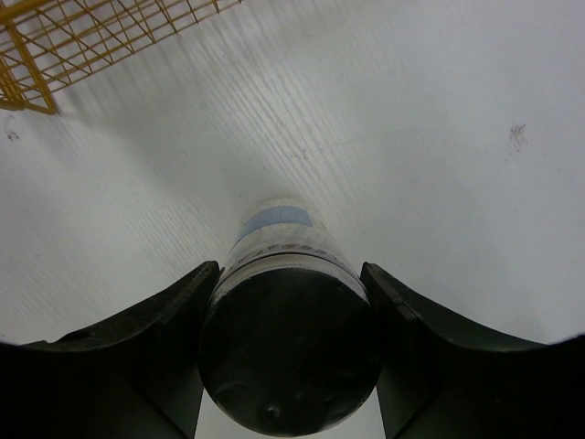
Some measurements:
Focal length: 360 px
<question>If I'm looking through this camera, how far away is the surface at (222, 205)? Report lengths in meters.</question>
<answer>0.256 m</answer>
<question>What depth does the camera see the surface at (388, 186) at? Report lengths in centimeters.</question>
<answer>26.4 cm</answer>
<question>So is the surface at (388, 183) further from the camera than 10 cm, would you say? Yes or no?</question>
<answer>yes</answer>
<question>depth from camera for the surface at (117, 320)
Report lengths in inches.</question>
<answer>3.4 in</answer>
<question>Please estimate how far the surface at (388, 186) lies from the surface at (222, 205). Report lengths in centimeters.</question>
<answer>12.1 cm</answer>
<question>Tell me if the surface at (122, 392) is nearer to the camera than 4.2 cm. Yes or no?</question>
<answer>no</answer>
